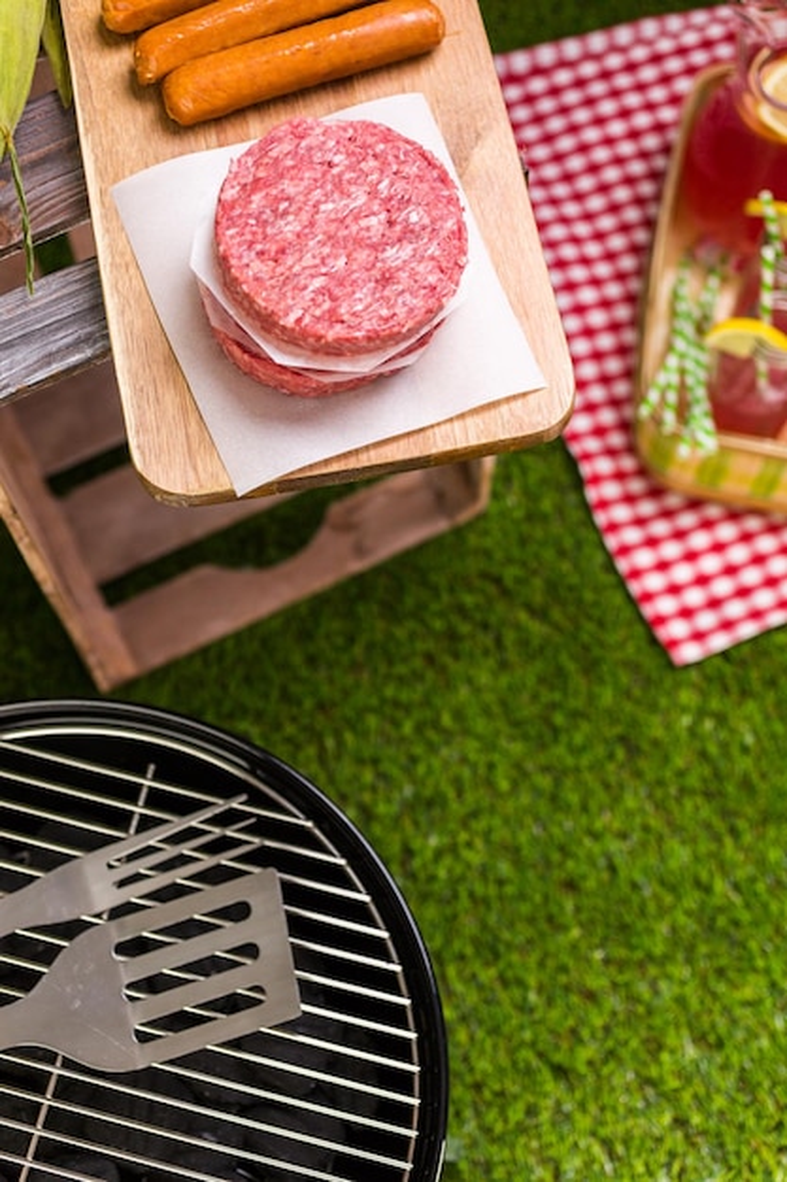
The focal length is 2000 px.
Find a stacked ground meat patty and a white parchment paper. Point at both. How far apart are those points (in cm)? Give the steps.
Stacked ground meat patty: at (334, 255), depth ~ 83.0 cm
White parchment paper: at (333, 420), depth ~ 86.4 cm
Difference across the image ~ 6.5 cm
Depth difference = 86.4 - 83.0 = 3.4 cm
Distance = sqrt(difference across the image**2 + depth difference**2) = sqrt(6.5**2 + 3.4**2) = 7.3 cm
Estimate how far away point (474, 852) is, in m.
1.104
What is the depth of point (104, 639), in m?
1.104
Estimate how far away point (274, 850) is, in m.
0.887
